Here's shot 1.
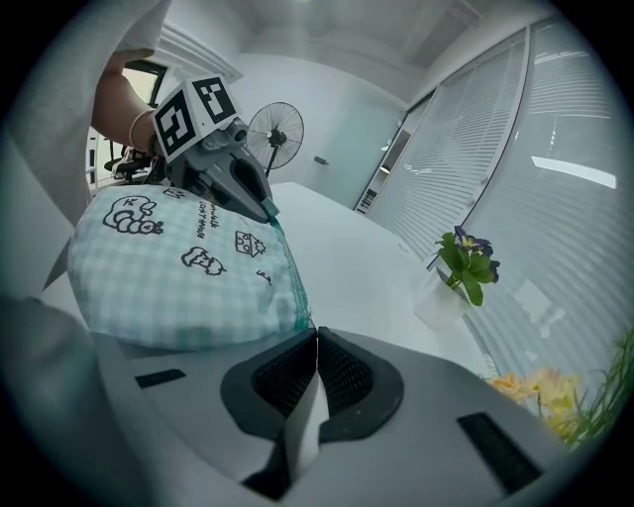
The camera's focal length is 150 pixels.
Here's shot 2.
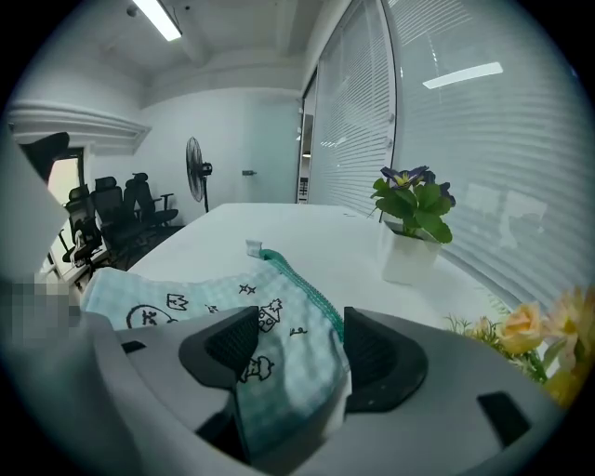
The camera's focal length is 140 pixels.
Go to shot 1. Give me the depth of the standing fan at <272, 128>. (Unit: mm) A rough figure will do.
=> 1342
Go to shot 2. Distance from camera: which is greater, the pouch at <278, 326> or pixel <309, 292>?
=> pixel <309, 292>
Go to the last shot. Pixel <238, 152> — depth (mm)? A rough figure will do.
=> 1863
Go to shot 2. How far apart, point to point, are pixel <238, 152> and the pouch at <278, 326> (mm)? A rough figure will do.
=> 2425
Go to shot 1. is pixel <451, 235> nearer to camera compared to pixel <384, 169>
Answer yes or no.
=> Yes
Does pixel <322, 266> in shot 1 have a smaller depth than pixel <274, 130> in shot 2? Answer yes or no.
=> Yes
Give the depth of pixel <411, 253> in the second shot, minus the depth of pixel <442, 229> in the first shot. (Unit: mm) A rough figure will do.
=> -336
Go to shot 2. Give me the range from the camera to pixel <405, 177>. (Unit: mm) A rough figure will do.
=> 127
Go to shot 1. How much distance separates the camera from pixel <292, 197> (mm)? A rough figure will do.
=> 418
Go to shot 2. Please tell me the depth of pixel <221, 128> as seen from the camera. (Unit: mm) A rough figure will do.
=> 1661
